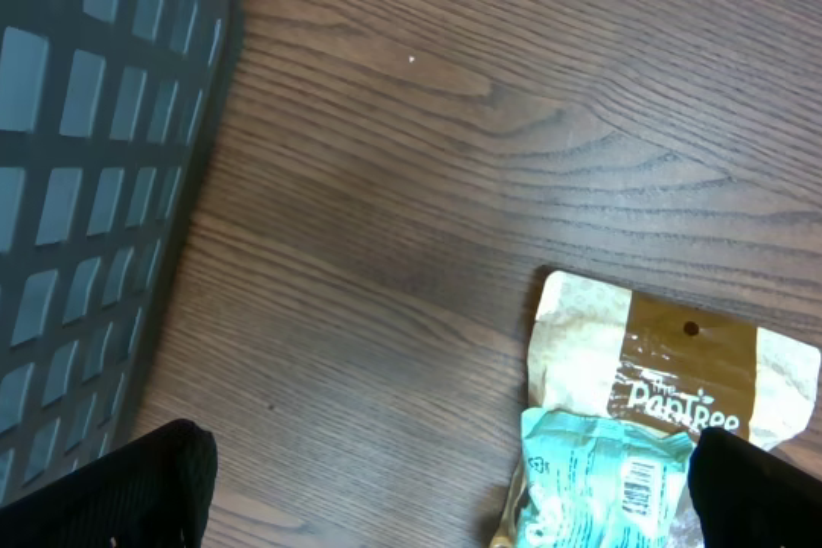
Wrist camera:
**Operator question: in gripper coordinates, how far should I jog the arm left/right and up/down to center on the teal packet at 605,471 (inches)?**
It's 3.0 in right and 4.6 in down.

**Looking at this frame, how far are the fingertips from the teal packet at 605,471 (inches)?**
Around 6.8 in, I'd say.

